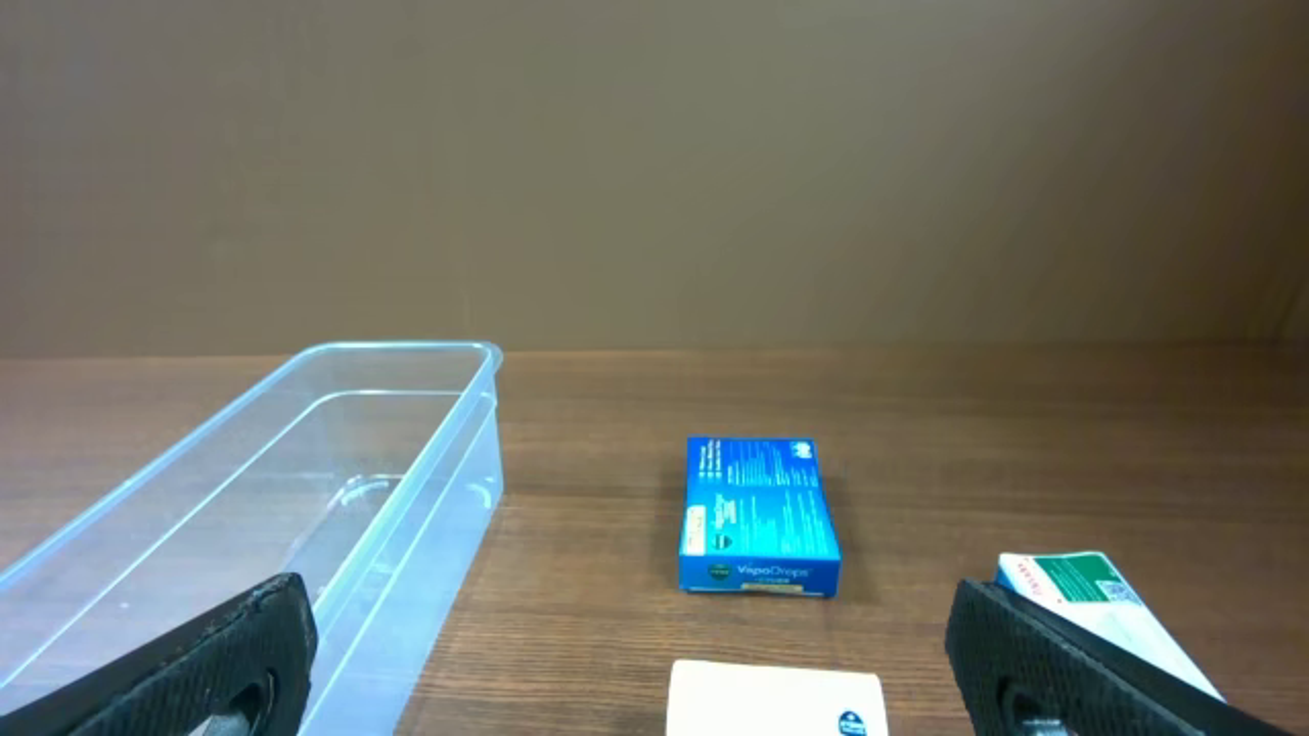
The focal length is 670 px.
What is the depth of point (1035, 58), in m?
0.510
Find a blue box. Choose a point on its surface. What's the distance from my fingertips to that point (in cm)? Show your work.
Where the fingertips would meet: pixel (647, 609), depth ≈ 9.5 cm
Blue box: pixel (761, 544), depth ≈ 34.2 cm
Ahead = object depth - fingertip depth = 34.2 - 9.5 = 24.7 cm
Right of the fingertips ≈ 5.9 cm
Down from the fingertips ≈ 5.8 cm
Total distance = √(ahead² + right² + down²) = √(24.7² + 5.9² + 5.8²) = 26.0 cm
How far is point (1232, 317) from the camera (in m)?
0.595
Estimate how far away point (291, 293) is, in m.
0.632
